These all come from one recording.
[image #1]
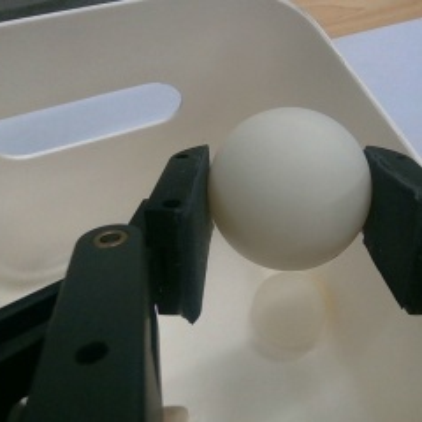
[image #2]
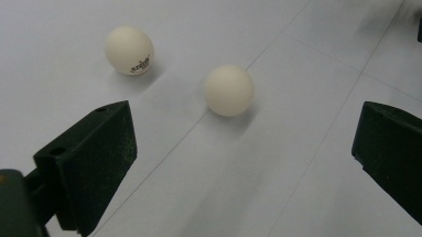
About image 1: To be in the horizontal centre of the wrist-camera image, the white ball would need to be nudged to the left.
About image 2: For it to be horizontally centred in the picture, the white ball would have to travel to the right.
